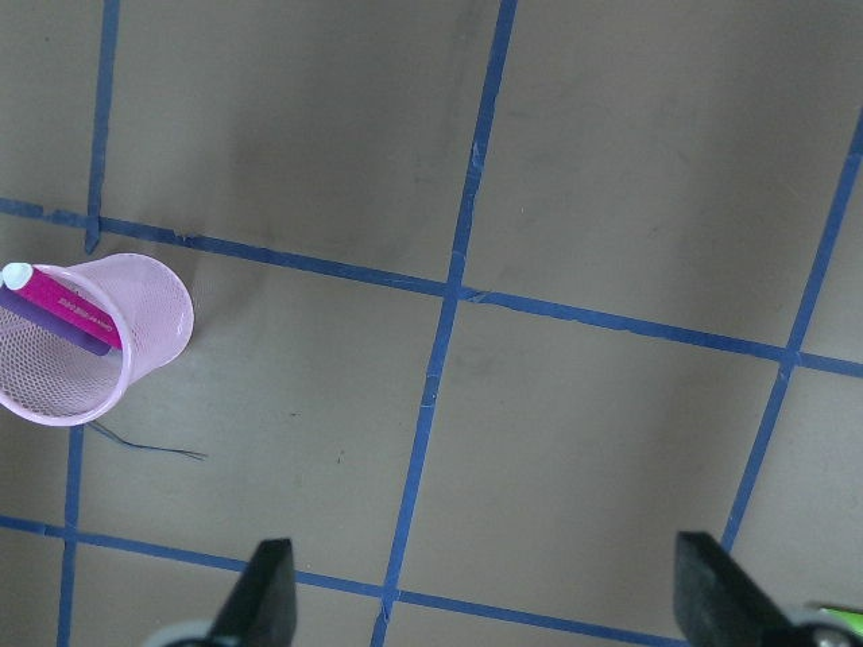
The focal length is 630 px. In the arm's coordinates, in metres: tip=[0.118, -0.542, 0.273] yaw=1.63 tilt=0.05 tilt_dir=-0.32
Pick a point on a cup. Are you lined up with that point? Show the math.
Cup: pixel (80, 353)
Where the gripper would land: (460, 342)
Error right in the image ≈ -0.250 m
Error up in the image ≈ 0.002 m
Image right, in the arm's axes = (cos(yaw), sin(yaw)) = (cos(1.63), sin(1.63)) = (-0.059, 0.998)
Image up, in the arm's axes = (-sin(yaw), cos(yaw)) = (-0.998, -0.059)
Move = error right × image right + error up × image up = -0.250 × (-0.059, 0.998) + 0.002 × (-0.998, -0.059) = (0.013, -0.250) m
Target = tip + move = (0.118, -0.542) + (0.013, -0.250) = (0.131, -0.792) m
Distance to move = √(0.013² + (-0.250)²) = 0.250 m
Lined up (within 0.02 m)? 0.250 ≥ 0.02, so no
